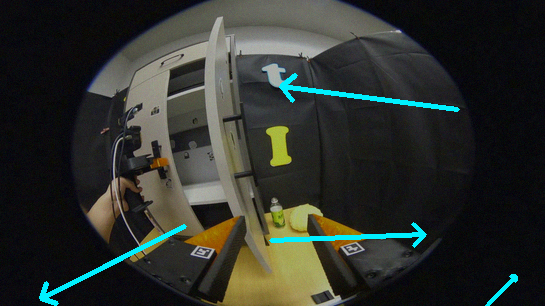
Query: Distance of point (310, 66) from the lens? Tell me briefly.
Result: About 756 millimetres from the camera.
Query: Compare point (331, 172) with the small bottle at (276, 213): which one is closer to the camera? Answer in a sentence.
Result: I'd say the small bottle at (276, 213).
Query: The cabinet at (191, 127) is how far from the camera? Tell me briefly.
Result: Approximately 543 millimetres.
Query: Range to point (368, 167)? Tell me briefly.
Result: Somewhere near 599 millimetres.
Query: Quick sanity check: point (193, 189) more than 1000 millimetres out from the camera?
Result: no
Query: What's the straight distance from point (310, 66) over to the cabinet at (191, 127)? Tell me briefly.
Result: Around 898 millimetres, point to point.
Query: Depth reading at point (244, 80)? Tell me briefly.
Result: Depth: 670 millimetres.
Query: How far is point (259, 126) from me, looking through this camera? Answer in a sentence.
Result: It's roughly 721 millimetres from the lens.
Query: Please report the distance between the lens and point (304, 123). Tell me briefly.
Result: 781 millimetres from the camera.
